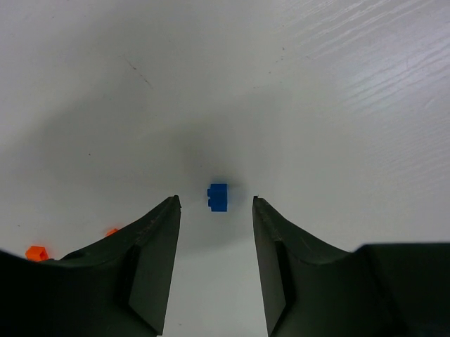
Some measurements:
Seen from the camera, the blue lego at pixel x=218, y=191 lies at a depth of 6.4 in.
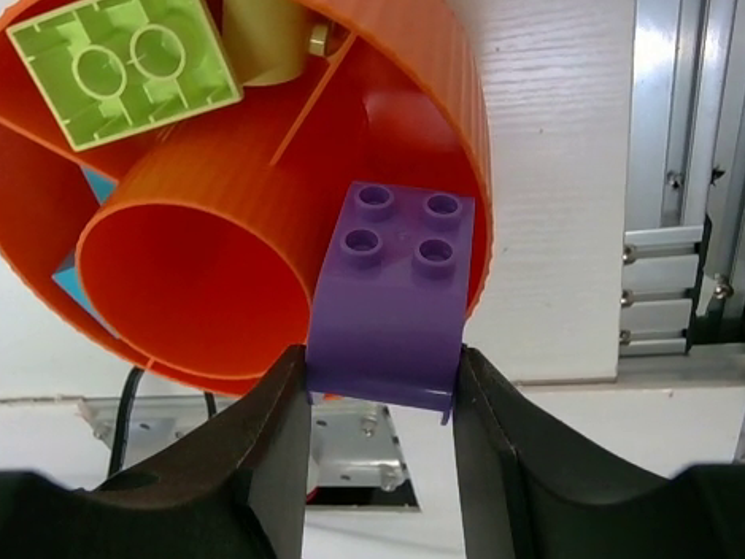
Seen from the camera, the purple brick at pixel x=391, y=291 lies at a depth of 5.4 in.
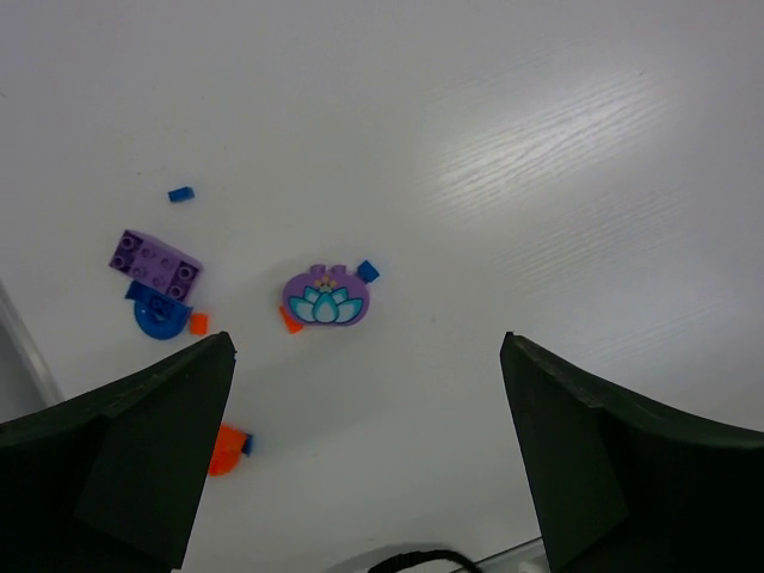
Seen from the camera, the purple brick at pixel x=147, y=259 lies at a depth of 13.6 in.
